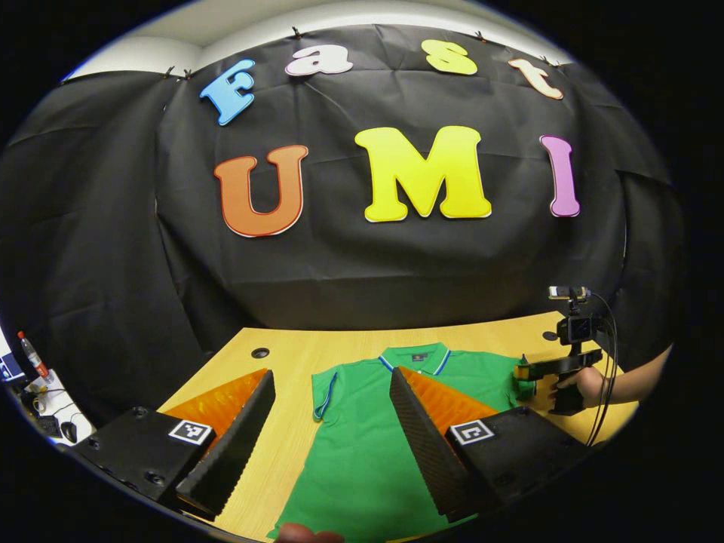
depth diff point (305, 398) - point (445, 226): -19 cm
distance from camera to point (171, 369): 54 cm
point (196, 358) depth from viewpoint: 65 cm
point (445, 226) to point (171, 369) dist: 97 cm
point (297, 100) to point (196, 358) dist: 99 cm
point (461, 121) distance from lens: 49 cm
